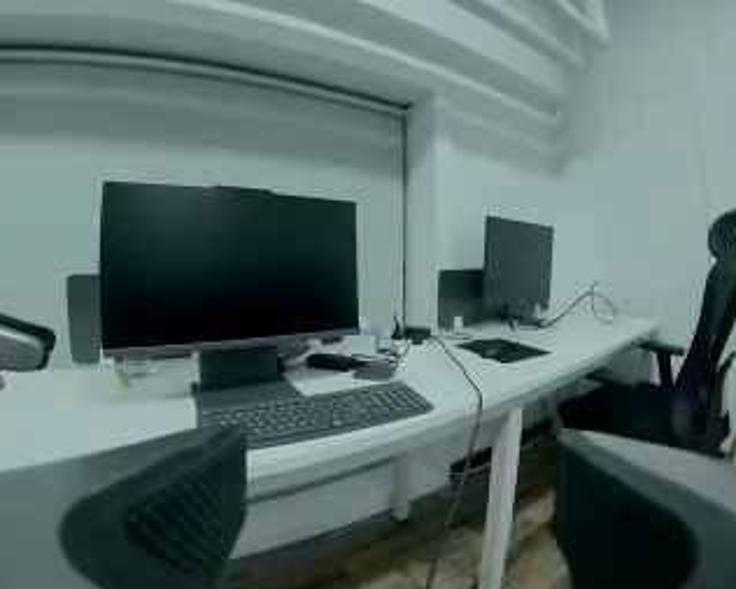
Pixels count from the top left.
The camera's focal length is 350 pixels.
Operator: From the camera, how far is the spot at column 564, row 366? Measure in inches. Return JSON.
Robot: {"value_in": 35.5}
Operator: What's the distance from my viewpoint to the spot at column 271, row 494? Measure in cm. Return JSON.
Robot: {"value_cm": 117.1}
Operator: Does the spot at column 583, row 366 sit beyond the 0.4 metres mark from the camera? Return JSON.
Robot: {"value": true}
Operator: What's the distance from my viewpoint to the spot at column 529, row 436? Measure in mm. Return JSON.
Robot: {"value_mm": 1919}
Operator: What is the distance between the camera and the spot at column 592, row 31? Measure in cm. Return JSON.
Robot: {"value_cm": 109.5}
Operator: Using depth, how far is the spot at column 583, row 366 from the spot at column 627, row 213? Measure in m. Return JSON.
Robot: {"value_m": 1.238}
